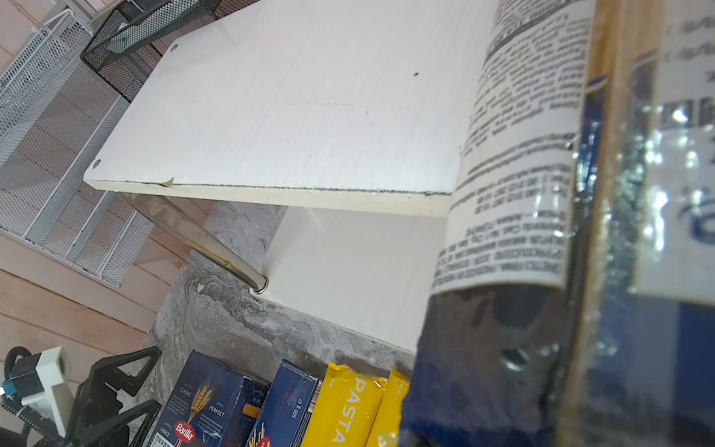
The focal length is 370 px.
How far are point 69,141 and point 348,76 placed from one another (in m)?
0.709

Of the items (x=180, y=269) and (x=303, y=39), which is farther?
(x=180, y=269)

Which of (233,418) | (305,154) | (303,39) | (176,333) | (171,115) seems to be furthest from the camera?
(176,333)

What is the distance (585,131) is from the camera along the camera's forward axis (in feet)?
0.308

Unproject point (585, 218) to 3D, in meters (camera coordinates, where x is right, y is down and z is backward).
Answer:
(0.047, -0.001, -0.085)

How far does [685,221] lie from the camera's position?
0.241 ft

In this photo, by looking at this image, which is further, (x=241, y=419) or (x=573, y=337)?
(x=241, y=419)

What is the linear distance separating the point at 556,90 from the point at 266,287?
515mm

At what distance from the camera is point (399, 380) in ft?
1.461

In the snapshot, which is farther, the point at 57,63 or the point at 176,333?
the point at 176,333

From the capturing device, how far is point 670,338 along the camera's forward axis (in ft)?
0.223

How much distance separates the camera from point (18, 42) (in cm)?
59.3

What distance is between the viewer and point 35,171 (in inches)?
24.12

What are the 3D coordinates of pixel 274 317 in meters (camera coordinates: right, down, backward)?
(-0.146, 0.152, -0.612)

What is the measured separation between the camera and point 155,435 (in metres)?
0.499

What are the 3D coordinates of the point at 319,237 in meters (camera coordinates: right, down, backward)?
(-0.064, 0.021, -0.566)

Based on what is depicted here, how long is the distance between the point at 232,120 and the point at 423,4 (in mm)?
138

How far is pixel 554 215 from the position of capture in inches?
3.51

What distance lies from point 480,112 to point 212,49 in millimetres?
318

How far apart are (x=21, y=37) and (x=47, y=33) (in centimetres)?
4.8

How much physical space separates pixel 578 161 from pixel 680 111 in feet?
0.057

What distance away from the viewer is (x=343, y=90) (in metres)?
0.211

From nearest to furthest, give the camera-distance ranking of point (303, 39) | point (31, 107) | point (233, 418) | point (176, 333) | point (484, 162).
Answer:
1. point (484, 162)
2. point (303, 39)
3. point (233, 418)
4. point (31, 107)
5. point (176, 333)
